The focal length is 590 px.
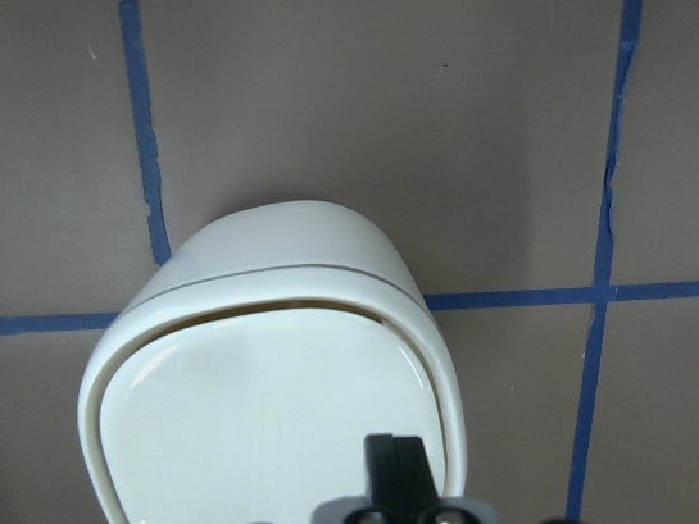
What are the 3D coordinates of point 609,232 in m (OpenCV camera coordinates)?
(0.144, -0.016, 0.326)

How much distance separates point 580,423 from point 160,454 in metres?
0.268

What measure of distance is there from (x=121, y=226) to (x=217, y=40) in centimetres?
10.8

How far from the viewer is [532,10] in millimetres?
285

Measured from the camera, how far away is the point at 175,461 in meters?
0.204

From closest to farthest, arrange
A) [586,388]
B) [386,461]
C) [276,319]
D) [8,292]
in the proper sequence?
[386,461] → [276,319] → [8,292] → [586,388]

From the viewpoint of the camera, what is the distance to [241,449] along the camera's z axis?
0.669 feet

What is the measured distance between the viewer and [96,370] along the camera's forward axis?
7.68 inches

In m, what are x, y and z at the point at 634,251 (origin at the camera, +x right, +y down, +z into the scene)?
(0.159, -0.006, 0.331)

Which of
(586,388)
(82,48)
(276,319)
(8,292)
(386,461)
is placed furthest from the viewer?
(586,388)

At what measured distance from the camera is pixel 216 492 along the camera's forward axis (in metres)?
0.210

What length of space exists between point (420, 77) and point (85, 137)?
169 mm

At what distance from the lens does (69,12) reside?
275mm

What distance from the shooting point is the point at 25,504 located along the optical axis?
37.1cm

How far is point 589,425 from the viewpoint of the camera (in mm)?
370

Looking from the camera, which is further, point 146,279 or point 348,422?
point 146,279

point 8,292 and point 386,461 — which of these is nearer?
point 386,461

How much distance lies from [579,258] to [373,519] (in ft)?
0.838

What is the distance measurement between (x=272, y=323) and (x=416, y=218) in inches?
5.88

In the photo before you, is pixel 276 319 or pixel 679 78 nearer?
pixel 276 319

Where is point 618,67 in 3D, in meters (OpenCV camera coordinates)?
(0.136, -0.098, 0.296)

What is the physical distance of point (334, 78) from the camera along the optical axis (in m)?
0.291

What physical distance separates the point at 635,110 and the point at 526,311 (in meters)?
0.122
